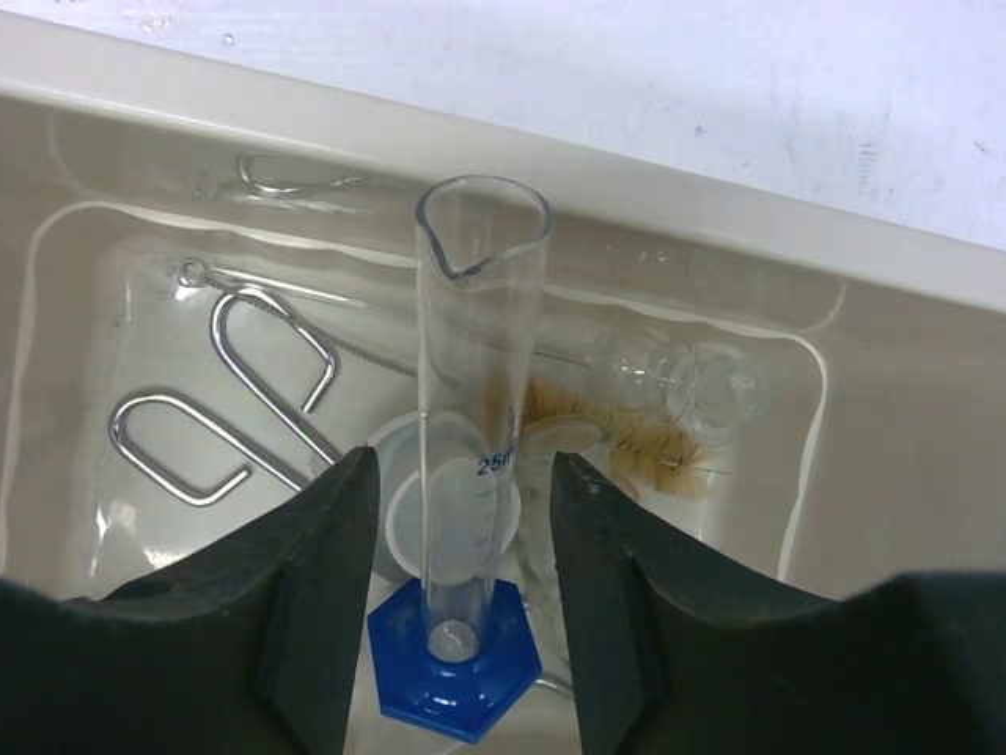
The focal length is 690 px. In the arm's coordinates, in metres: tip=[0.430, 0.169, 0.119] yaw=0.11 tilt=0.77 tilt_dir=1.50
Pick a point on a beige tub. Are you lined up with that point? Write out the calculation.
Beige tub: pixel (947, 409)
Spot straight below the gripper: (416, 393)
Gap right in the picture ~ 0.142 m
Gap up in the picture ~ 0.004 m
Picture right, in the arm's axes = (cos(yaw), sin(yaw)) = (cos(0.11), sin(0.11)) = (0.994, 0.110)
Picture up, in the arm's axes = (-sin(yaw), cos(yaw)) = (-0.110, 0.994)
Move = gap right * picture right + gap up * picture up = 0.142 * (0.994, 0.110) + 0.004 * (-0.110, 0.994) = (0.141, 0.020) m
New position = tip + move = (0.430, 0.169) + (0.141, 0.020) = (0.571, 0.189) m
Distance to move = sqrt(0.141**2 + 0.020**2) = 0.142 m
Lined up (within 0.02 m)? 0.142 >= 0.02, so no
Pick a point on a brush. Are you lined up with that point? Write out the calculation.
Brush: pixel (632, 449)
Spot straight below the gripper: (416, 393)
Gap right in the picture ~ 0.081 m
Gap up in the picture ~ -0.022 m
Picture right, in the arm's axes = (cos(yaw), sin(yaw)) = (cos(0.11), sin(0.11)) = (0.994, 0.110)
Picture up, in the arm's axes = (-sin(yaw), cos(yaw)) = (-0.110, 0.994)
Move = gap right * picture right + gap up * picture up = 0.081 * (0.994, 0.110) + (-0.022) * (-0.110, 0.994) = (0.083, -0.013) m
New position = tip + move = (0.430, 0.169) + (0.083, -0.013) = (0.513, 0.156) m
Distance to move = sqrt(0.083**2 + (-0.013)**2) = 0.084 m
Lined up (within 0.02 m)? 0.084 >= 0.02, so no
